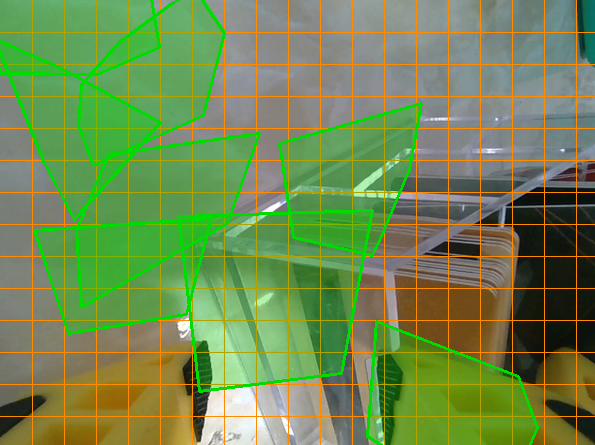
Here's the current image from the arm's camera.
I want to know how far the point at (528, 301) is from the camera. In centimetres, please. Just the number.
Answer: 9.6
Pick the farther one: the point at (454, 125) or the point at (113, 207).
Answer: point at (454, 125)
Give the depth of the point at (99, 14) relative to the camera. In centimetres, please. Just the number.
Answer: 6.7
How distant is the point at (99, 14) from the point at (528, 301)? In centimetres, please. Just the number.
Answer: 11.8
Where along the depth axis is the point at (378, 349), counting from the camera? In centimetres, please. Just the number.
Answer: 8.8
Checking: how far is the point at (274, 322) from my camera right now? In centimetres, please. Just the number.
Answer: 10.8
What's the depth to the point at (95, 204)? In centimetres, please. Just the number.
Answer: 7.5
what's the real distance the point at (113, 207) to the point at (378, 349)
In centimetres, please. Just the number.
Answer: 6.8
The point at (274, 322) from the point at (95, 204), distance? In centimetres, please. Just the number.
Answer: 5.8
